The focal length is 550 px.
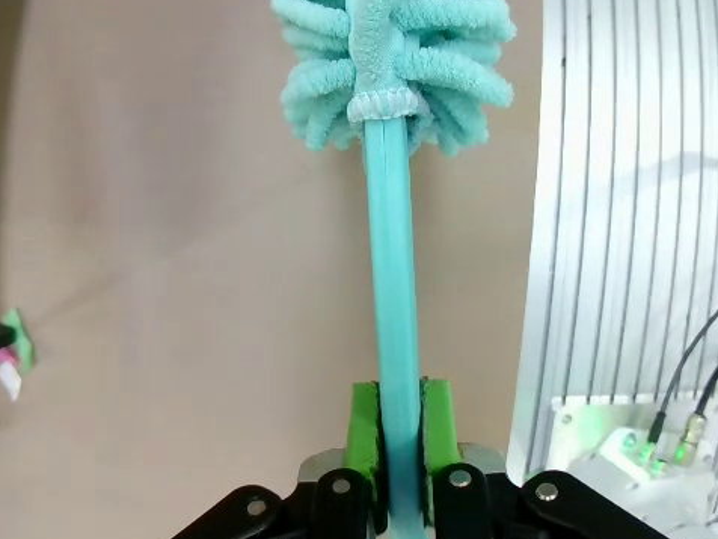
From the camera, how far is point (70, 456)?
0.392m

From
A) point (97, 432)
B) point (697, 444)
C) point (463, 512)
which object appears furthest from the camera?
point (697, 444)

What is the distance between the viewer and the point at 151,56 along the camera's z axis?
0.362m

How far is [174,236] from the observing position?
377mm

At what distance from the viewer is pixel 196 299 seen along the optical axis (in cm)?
38.3

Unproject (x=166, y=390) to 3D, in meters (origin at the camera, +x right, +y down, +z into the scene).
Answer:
(-0.145, 0.091, 0.389)

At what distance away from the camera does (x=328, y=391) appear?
0.394 meters

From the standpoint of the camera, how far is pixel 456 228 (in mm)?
386

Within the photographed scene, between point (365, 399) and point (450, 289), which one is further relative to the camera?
point (450, 289)

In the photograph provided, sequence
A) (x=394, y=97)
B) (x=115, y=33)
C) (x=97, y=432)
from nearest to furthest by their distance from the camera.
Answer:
(x=394, y=97) → (x=115, y=33) → (x=97, y=432)

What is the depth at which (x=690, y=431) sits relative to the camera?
496mm

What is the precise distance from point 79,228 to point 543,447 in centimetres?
50.3

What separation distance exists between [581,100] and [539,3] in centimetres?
18.6

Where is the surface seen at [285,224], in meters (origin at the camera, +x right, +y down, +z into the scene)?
(-0.051, -0.031, 0.380)

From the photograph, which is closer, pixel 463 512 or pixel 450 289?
pixel 463 512

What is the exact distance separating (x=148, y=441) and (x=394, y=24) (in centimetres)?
37.5

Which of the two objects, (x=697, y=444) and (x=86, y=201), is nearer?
(x=86, y=201)

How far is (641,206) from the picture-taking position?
53.7 cm

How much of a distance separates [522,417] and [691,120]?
0.387 metres

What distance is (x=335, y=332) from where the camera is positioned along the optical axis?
39.0 centimetres

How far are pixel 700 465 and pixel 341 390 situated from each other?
0.438m

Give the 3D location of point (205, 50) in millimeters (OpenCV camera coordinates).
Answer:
(-111, -157, 364)

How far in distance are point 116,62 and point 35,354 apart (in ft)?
0.772
